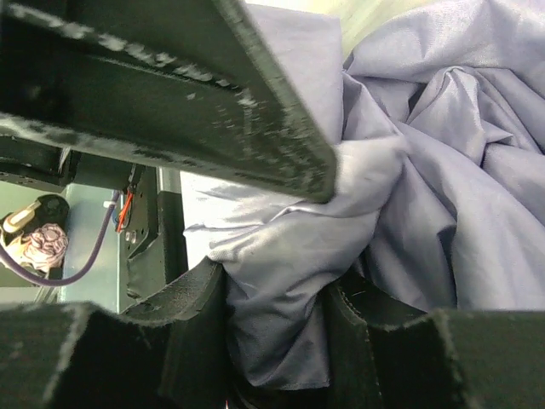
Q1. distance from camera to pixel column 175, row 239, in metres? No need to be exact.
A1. About 0.30 m.

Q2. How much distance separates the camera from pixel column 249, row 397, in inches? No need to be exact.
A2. About 4 in.

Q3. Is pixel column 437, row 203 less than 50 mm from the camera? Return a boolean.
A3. False

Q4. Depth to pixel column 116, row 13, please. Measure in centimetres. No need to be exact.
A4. About 7 cm.

